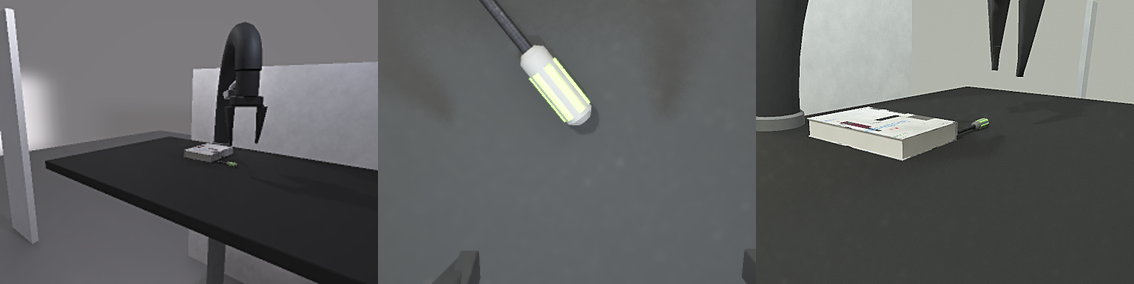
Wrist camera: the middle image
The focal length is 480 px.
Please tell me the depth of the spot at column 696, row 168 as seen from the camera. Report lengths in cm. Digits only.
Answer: 23.7
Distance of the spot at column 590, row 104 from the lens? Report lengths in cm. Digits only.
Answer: 22.6
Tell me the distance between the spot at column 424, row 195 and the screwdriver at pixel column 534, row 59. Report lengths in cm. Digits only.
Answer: 8.7
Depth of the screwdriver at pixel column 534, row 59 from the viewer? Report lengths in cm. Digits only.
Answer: 20.6
